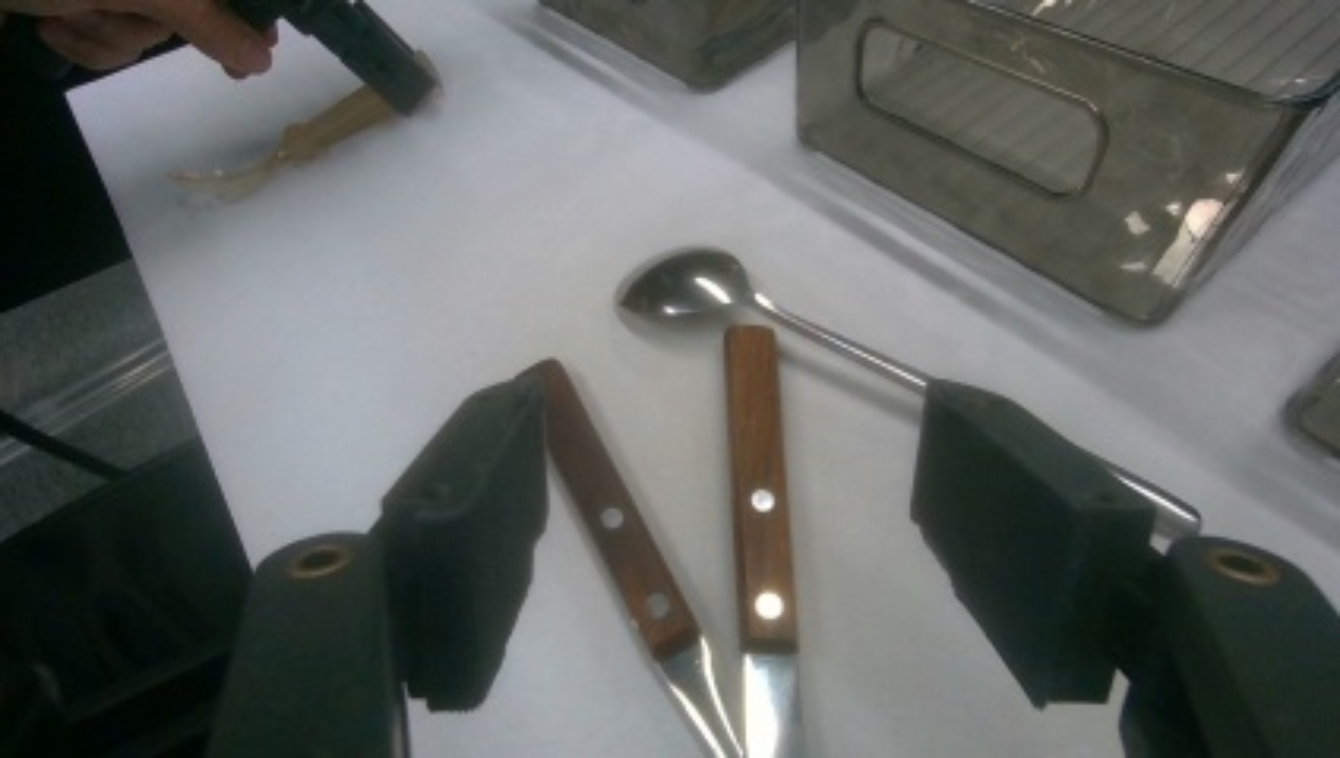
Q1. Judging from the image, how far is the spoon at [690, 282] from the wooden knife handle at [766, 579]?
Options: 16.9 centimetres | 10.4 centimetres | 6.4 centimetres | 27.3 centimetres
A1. 10.4 centimetres

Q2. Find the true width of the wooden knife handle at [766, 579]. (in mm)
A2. 14 millimetres

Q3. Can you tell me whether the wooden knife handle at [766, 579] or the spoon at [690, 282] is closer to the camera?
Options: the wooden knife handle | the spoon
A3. the wooden knife handle

